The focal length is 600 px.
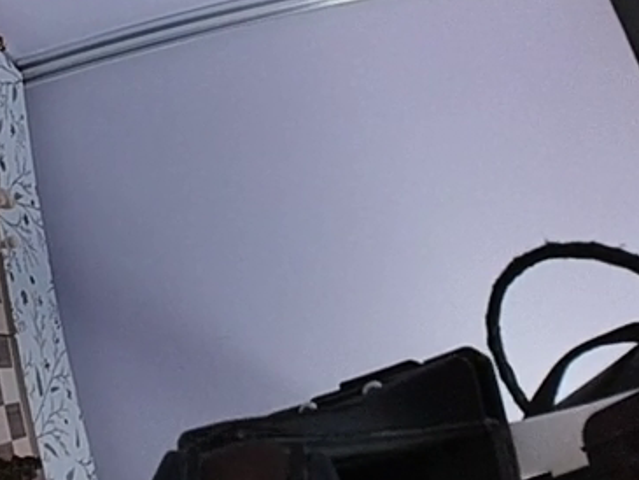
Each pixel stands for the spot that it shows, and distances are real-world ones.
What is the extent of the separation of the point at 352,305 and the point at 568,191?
0.35m

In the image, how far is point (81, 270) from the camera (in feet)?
2.40

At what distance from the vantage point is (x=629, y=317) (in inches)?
30.64

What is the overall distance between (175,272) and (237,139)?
0.637 ft

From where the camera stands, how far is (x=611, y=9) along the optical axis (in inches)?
34.43

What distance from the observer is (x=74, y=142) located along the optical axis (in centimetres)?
76.0

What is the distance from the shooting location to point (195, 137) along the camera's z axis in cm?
77.7

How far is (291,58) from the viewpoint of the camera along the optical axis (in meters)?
0.81

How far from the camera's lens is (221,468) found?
0.286 feet

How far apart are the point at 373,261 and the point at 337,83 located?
251 millimetres

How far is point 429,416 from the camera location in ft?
0.46

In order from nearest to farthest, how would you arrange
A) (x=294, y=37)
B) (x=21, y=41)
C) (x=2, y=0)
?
(x=2, y=0) < (x=21, y=41) < (x=294, y=37)

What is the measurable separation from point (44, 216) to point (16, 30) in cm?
25.2

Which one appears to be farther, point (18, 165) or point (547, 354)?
point (547, 354)

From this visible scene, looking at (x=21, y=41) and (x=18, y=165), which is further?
(x=21, y=41)

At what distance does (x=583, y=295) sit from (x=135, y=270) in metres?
0.60

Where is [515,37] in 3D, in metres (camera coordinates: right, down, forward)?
(0.306, -0.299, 0.845)

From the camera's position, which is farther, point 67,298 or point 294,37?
point 294,37

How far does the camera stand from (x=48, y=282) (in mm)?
661

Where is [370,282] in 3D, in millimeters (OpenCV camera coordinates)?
(65, 55, 765)

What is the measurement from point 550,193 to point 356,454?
0.76 m

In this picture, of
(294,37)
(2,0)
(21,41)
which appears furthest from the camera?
(294,37)

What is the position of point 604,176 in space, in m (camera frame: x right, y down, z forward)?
(0.426, -0.084, 0.820)
